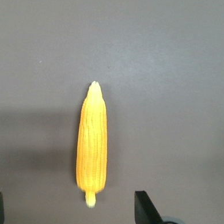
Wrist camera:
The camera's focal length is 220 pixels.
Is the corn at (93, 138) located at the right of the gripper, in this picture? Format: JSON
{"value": true}
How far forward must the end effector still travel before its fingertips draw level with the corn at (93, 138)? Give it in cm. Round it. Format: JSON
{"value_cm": 17}
